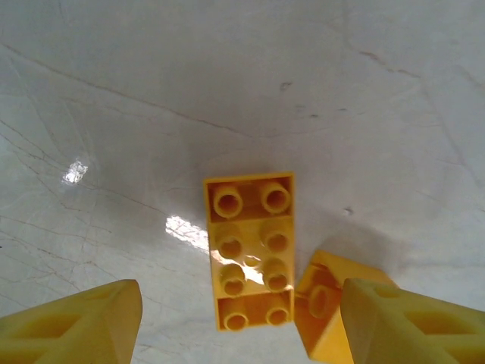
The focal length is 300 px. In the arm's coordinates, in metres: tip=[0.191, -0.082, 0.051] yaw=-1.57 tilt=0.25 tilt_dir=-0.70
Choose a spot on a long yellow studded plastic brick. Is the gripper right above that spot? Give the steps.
Long yellow studded plastic brick: pixel (248, 250)
Spot straight below the gripper: (233, 269)
Gap right in the image: about 0.006 m
Gap up in the image: about 0.007 m
Image right, in the arm's axes = (cos(yaw), sin(yaw)) = (cos(-1.57), sin(-1.57)) = (0.001, -1.000)
Image up, in the arm's axes = (-sin(yaw), cos(yaw)) = (1.000, 0.001)
Move = gap right * image right + gap up * image up = 0.006 * (0.001, -1.000) + 0.007 * (1.000, 0.001) = (0.007, -0.006) m
New position = tip + move = (0.191, -0.082) + (0.007, -0.006) = (0.198, -0.088) m
Distance to move = sqrt(0.007^2 + (-0.006)^2) = 0.009 m
Lined up (within 0.02 m)? 0.009 < 0.02, so yes
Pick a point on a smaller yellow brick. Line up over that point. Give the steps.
Smaller yellow brick: pixel (322, 302)
Spot straight below the gripper: (233, 269)
Gap right in the image: about 0.036 m
Gap up in the image: about -0.019 m
Image right, in the arm's axes = (cos(yaw), sin(yaw)) = (cos(-1.57), sin(-1.57)) = (0.001, -1.000)
Image up, in the arm's axes = (-sin(yaw), cos(yaw)) = (1.000, 0.001)
Move = gap right * image right + gap up * image up = 0.036 * (0.001, -1.000) + (-0.019) * (1.000, 0.001) = (-0.019, -0.036) m
New position = tip + move = (0.191, -0.082) + (-0.019, -0.036) = (0.172, -0.118) m
Distance to move = sqrt((-0.019)^2 + (-0.036)^2) = 0.041 m
Lined up before moving (within 0.02 m)? 0.041 >= 0.02, so no
